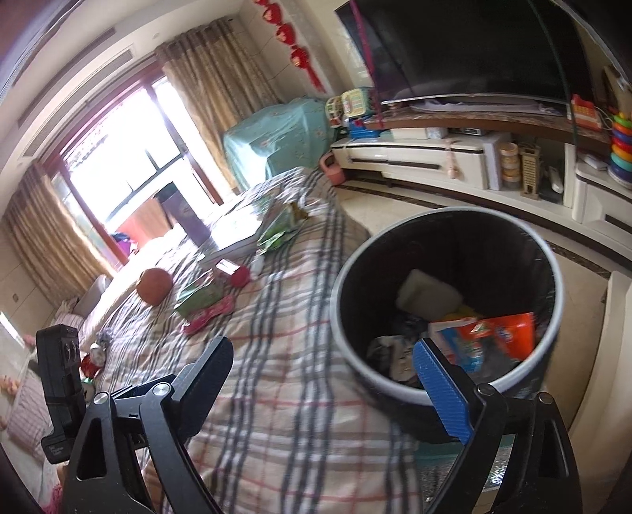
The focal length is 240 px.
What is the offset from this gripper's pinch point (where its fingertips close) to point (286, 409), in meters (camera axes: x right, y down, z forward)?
(-0.030, 0.079, 0.050)

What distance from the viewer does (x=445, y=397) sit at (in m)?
0.07

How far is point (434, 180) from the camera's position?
1.08m

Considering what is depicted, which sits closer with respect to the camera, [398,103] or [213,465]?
[213,465]

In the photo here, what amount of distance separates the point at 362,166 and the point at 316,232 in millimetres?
1351

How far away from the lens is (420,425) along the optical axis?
136mm

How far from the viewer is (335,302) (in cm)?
21.2

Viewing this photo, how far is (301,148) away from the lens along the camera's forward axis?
1.63 meters

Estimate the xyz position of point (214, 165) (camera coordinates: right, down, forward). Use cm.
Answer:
(-114.1, -113.3, 225.0)

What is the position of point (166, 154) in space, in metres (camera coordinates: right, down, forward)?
(-2.498, -1.896, 3.028)

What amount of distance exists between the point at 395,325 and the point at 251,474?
0.741 ft

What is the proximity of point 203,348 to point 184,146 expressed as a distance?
266.4 centimetres

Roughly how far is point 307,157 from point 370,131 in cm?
54.1

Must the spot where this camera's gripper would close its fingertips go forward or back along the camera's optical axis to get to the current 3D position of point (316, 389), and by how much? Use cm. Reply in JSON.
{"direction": "forward", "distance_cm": 5.6}

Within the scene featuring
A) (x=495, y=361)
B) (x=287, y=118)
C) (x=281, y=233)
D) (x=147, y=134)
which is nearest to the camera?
(x=495, y=361)

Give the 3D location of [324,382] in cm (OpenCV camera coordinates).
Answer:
(0.2, 9.0, 18.3)

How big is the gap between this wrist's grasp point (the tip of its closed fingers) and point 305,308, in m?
0.12

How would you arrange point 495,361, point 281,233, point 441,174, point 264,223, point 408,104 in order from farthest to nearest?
1. point 408,104
2. point 441,174
3. point 264,223
4. point 281,233
5. point 495,361

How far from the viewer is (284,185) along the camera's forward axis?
0.61 m

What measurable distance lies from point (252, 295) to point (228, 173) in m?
2.40

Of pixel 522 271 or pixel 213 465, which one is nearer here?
pixel 213 465

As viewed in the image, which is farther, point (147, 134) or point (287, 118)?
point (147, 134)

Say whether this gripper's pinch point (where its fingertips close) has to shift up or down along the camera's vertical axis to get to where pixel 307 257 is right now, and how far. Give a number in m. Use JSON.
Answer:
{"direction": "up", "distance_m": 0.055}

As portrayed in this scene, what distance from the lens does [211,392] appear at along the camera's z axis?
8.2 cm

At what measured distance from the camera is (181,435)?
2.21 inches

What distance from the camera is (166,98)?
5.607 ft

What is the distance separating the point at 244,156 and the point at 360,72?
1.20m
